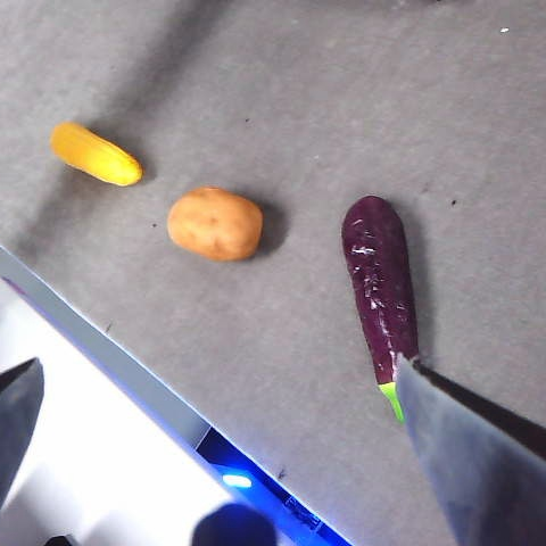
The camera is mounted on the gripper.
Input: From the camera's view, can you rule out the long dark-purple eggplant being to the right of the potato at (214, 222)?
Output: no
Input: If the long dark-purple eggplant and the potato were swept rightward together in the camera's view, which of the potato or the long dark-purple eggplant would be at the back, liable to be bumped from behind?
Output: the potato
